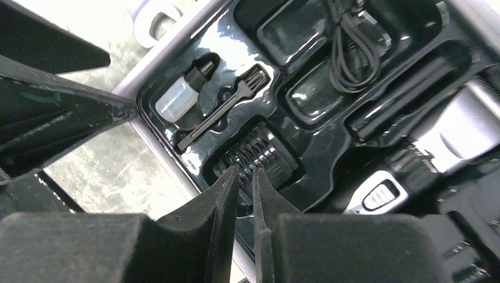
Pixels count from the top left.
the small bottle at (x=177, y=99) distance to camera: 0.183 metres
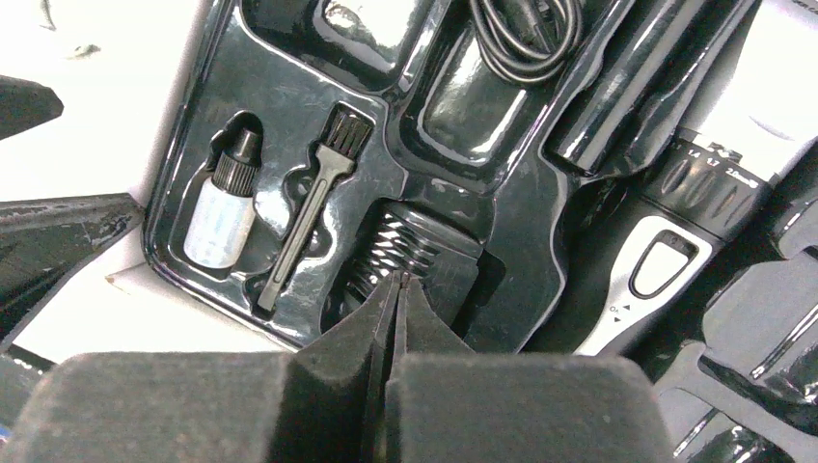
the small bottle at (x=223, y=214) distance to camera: 0.148 metres
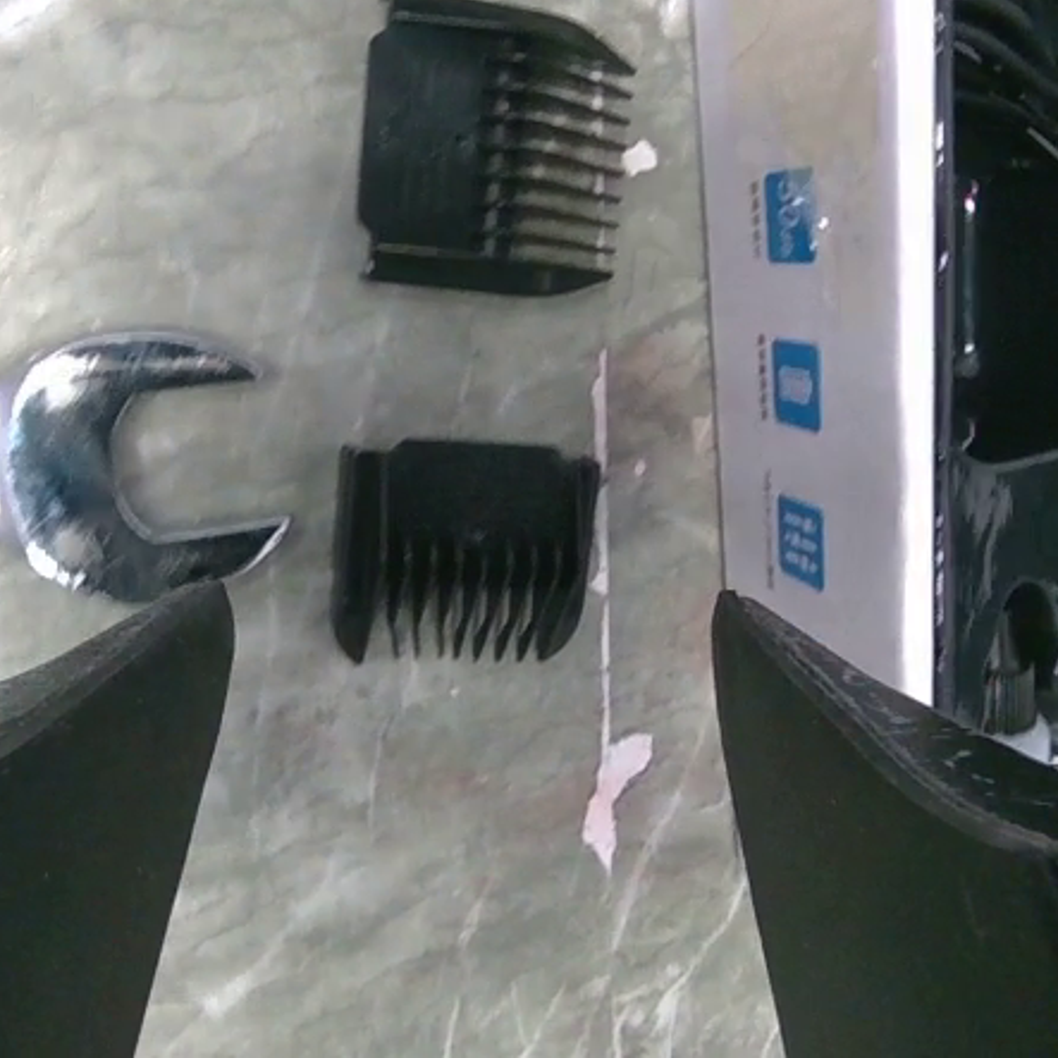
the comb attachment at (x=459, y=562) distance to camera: 0.192 metres
